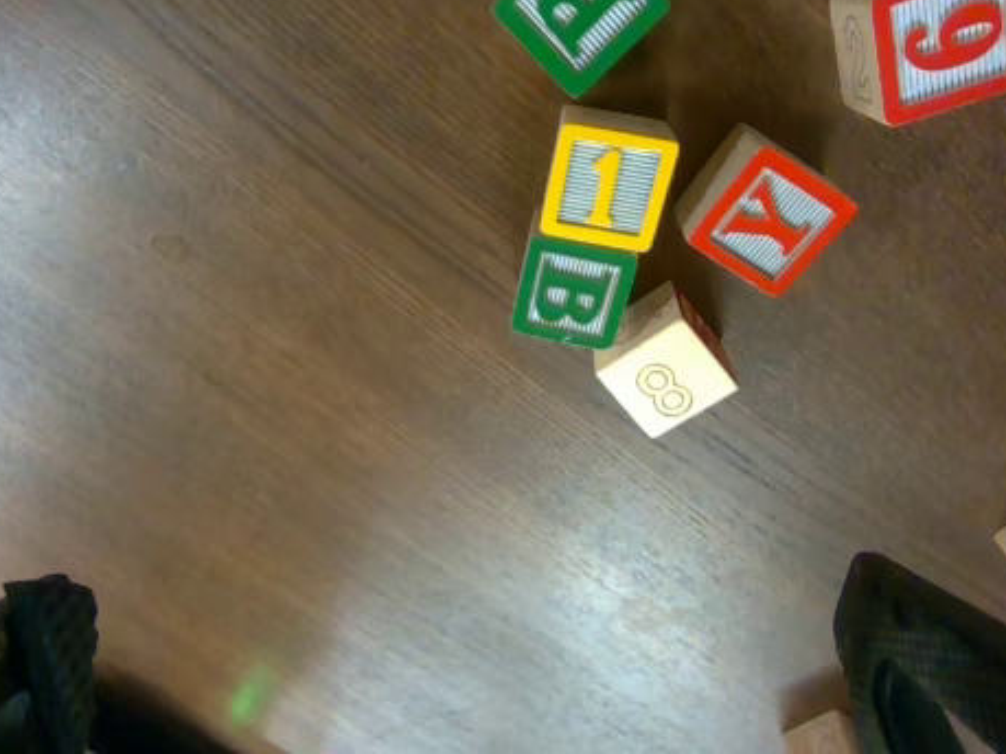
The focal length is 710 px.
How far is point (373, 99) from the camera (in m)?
0.214
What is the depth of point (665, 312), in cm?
20.6
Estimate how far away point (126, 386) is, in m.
0.283
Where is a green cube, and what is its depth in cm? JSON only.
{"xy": [577, 275], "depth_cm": 19.6}
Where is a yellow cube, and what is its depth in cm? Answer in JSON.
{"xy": [614, 150], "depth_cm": 17.9}
